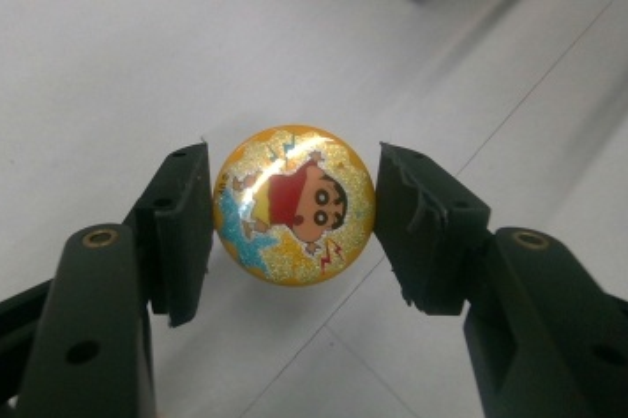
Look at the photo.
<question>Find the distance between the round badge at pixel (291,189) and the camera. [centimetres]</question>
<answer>Close to 9.2 cm.</answer>
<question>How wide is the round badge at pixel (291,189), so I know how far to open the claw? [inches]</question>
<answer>Around 1.5 in, I'd say.</answer>
